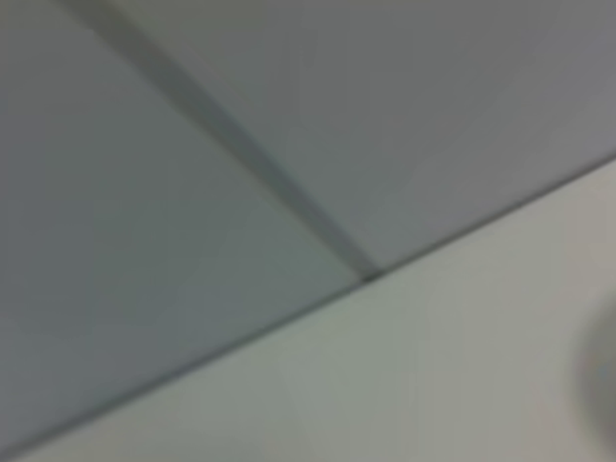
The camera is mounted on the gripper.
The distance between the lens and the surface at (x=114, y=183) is 0.359 m.
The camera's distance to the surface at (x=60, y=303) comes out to 0.411 m.
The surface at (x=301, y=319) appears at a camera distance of 0.465 m.
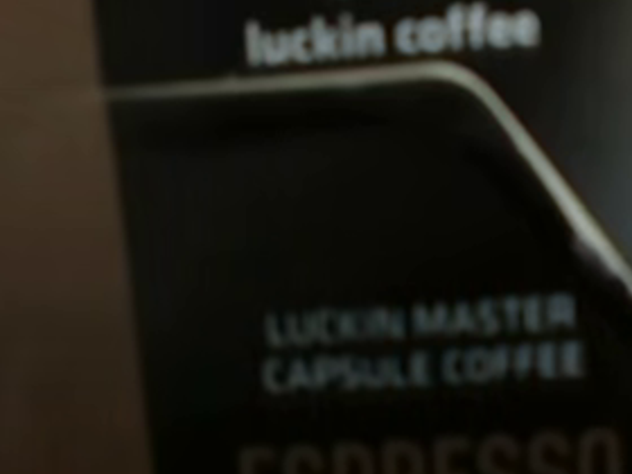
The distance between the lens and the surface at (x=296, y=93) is 0.077 m.
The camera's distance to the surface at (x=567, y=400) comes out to 0.080 m.
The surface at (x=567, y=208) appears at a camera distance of 0.078 m.
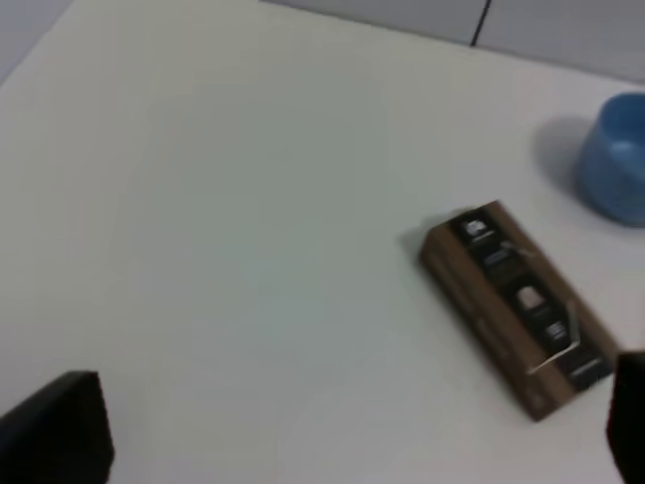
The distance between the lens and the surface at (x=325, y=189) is 0.485 m.
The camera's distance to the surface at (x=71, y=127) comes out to 0.487 m.
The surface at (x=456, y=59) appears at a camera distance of 0.626 m.
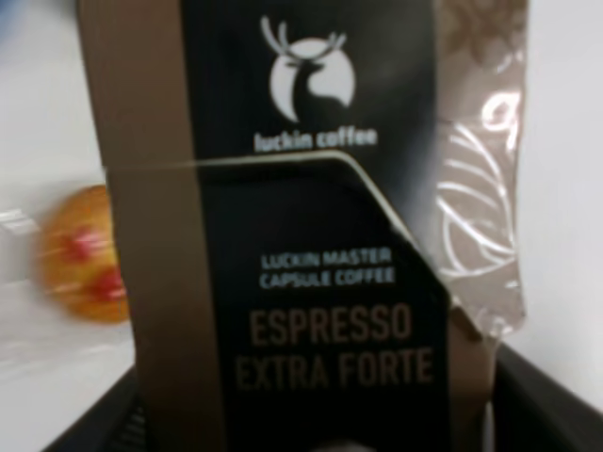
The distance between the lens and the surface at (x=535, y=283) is 0.423 m.
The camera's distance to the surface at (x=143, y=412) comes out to 0.084 m.
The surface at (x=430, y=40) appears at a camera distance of 0.076 m.
